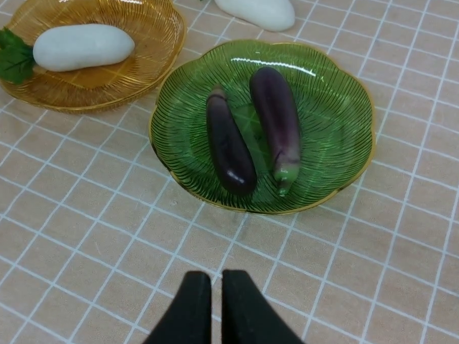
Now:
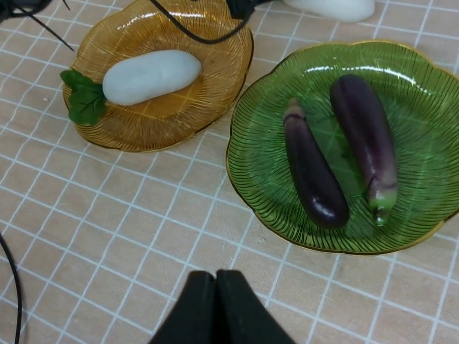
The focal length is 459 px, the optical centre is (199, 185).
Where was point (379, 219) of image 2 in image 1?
[281, 190]
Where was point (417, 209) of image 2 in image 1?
[314, 186]
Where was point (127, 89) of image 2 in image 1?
[59, 53]
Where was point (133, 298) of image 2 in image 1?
[36, 249]
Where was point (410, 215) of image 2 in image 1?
[308, 190]
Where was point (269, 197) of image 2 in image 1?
[186, 166]
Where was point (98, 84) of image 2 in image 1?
[29, 46]
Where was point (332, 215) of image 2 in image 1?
[243, 182]
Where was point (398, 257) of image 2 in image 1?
[295, 225]
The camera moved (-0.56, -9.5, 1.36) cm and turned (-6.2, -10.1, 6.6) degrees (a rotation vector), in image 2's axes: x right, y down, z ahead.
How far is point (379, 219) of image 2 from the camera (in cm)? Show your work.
Same point in image 1: (281, 190)
Lens distortion: small
With the camera's turn undone = (281, 190) rotated by (6.2, 10.1, -6.6) degrees = (366, 124)
Disparity in y = 124 − 219 = -95 px
Pixels from centre = 124 − 185 = -61 px
Depth = (focal length × move down − pixels from centre × move ahead) / disparity = (459 × (-9.5) − (-61) × 1.36) / (-95) = (-4360.5 − (-82.96)) / (-95) = -4277.54 / (-95) = 45.0 cm
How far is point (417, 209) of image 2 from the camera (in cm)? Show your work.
Same point in image 1: (314, 186)
Lens distortion: small
With the camera's turn undone = (314, 186) rotated by (6.2, 10.1, -6.6) degrees = (402, 115)
Disparity in y = 115 − 209 = -94 px
Pixels from centre = 115 − 185 = -70 px
Depth = (focal length × move down − pixels from centre × move ahead) / disparity = (459 × (-9.5) − (-70) × 1.36) / (-94) = (-4360.5 − (-95.2)) / (-94) = -4265.3 / (-94) = 45.4 cm
